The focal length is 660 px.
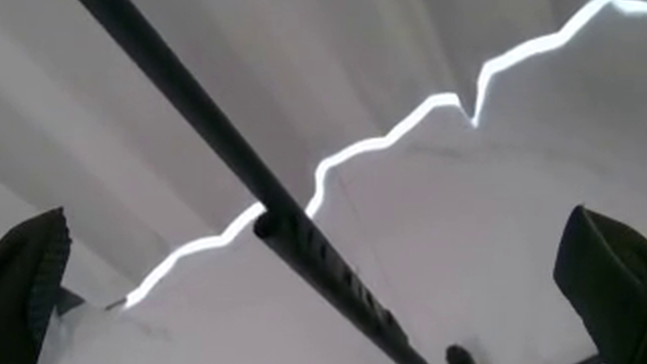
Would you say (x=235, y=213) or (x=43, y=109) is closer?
(x=43, y=109)

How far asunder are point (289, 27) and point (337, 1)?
10.0 cm

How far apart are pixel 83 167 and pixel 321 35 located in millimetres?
550

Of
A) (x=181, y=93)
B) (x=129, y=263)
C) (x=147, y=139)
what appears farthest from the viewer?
(x=129, y=263)

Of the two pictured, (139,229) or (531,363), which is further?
(139,229)

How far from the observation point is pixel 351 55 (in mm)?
1349

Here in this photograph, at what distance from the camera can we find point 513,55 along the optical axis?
147.4cm

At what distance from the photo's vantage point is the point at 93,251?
1449 millimetres

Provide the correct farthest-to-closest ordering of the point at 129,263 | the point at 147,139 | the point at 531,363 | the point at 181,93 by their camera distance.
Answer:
the point at 129,263 → the point at 147,139 → the point at 531,363 → the point at 181,93

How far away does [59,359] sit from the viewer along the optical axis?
1555mm

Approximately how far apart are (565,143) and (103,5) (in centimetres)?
113.8

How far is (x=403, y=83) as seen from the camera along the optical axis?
4.740 ft

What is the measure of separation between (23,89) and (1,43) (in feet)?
0.324

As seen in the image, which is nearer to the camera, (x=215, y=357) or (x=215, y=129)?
(x=215, y=129)

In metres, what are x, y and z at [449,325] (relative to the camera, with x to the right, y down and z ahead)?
(0.231, 0.266, 1.209)

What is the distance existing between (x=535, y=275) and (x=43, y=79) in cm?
94.8

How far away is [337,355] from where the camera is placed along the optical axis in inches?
49.64

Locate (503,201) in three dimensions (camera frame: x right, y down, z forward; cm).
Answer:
(35.0, 4.1, 131.5)

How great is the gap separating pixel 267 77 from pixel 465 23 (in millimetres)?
413

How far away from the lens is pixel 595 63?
1399mm

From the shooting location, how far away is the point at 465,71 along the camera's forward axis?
1.429 metres

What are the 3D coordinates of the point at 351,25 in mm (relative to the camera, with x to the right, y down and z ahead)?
(51, -299, 1303)

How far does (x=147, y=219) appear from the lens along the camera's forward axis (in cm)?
148.4
